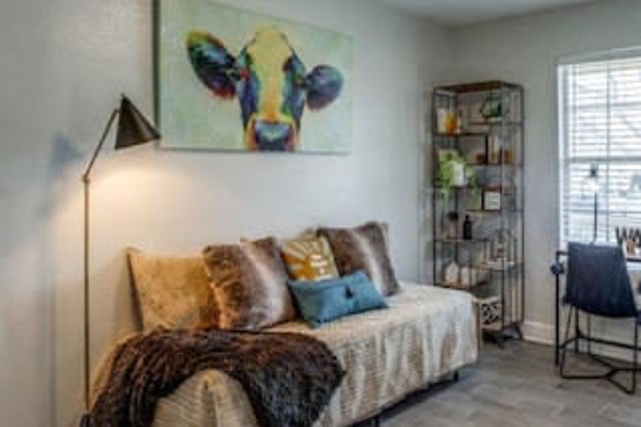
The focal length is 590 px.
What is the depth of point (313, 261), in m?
3.35
